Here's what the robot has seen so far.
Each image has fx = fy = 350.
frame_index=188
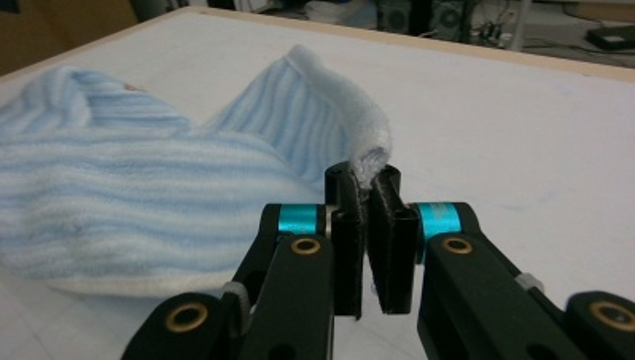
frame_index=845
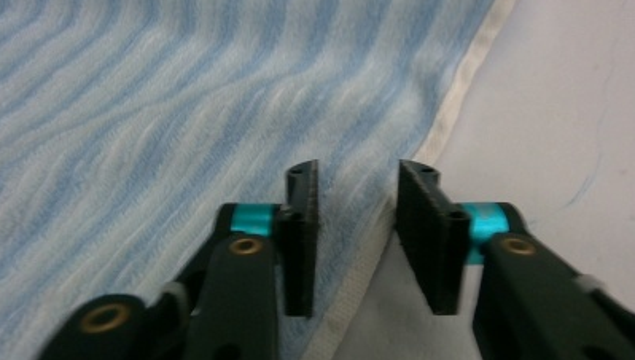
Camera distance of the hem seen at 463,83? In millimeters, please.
118 mm
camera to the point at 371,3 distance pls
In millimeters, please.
134 mm
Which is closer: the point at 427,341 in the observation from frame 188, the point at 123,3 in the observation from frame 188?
the point at 427,341 in the observation from frame 188
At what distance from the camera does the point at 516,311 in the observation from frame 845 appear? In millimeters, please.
56 mm
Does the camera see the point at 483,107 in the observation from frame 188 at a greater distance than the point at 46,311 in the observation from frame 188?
yes
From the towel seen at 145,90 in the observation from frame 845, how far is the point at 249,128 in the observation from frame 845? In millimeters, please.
53 mm
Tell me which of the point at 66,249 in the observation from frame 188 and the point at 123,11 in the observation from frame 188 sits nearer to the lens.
the point at 66,249 in the observation from frame 188
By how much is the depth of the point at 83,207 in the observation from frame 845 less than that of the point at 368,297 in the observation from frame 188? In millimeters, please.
70 mm
